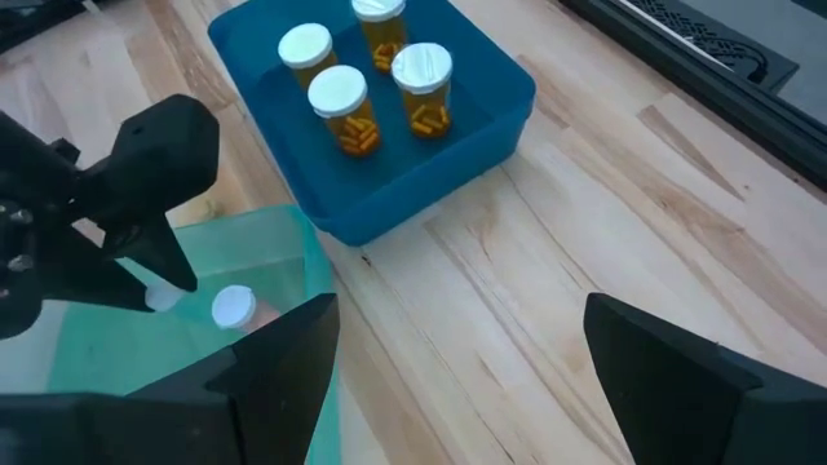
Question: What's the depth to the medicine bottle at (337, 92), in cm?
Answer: 31.7

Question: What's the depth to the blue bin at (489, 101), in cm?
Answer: 36.1

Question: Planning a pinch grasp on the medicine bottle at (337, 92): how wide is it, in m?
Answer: 0.038

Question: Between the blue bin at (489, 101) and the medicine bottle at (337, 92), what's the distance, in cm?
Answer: 12.9

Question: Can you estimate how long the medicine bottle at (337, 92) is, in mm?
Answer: 74

